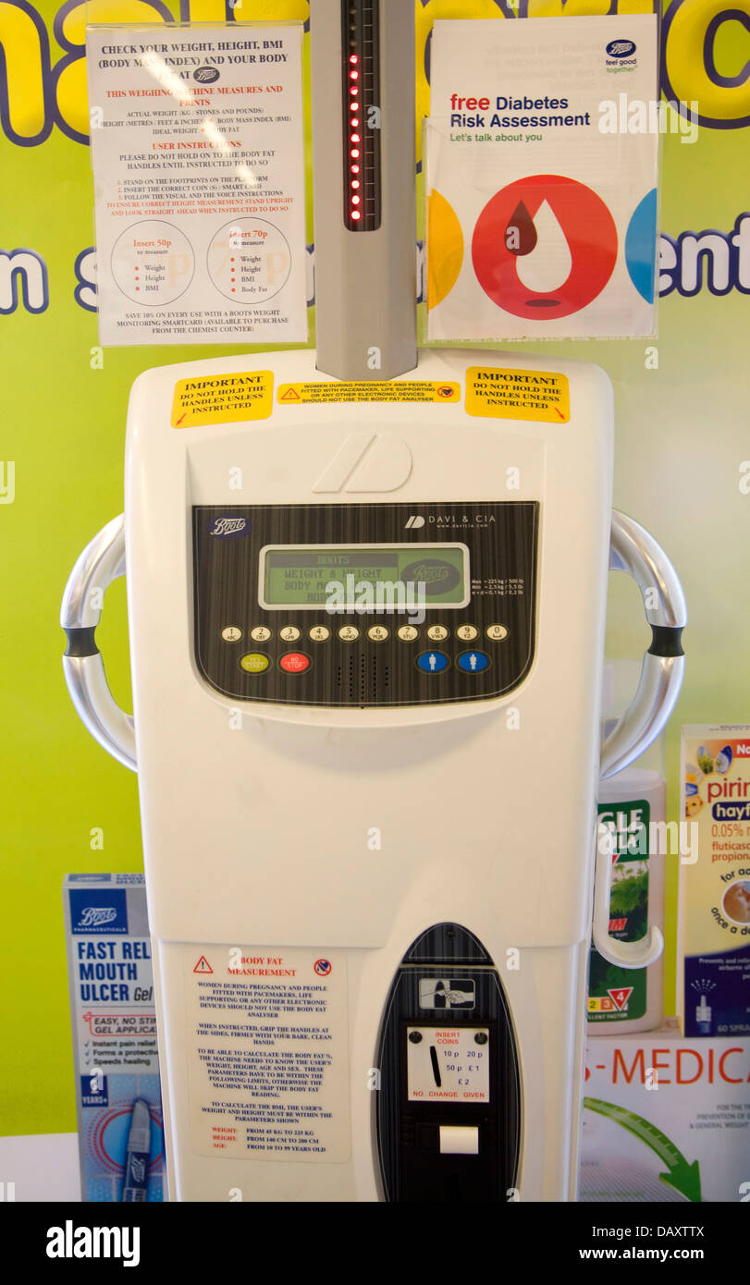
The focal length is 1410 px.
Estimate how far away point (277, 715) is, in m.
1.246
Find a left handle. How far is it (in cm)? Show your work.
Position in the image: (86, 651)
Opposite edges: (92, 540), (117, 761)
Size in the image = √((117 - 92)² + (761 - 540)²) = 222 px
Physical size ≈ 21.8 cm
Depth = focal length × physical size / size in the image = 1410 × 21.8 / 222 = 138.5 cm
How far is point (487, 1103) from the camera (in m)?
1.292
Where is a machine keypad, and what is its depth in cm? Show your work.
Position in the image: (371, 632)
Opposite edges: (196, 609), (533, 599)
Size in the image = √((533 - 196)² + (609 - 599)²) = 337 px
Physical size ≈ 30.3 cm
Depth = focal length × physical size / size in the image = 1410 × 30.3 / 337 = 126.8 cm
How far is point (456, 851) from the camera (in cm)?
125.2
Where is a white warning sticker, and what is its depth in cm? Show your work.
Position in the image: (266, 1051)
Opposite edges: (253, 948), (282, 1159)
Size in the image = √((282 - 253)² + (1159 - 948)²) = 213 px
Physical size ≈ 19.5 cm
Depth = focal length × physical size / size in the image = 1410 × 19.5 / 213 = 129.1 cm
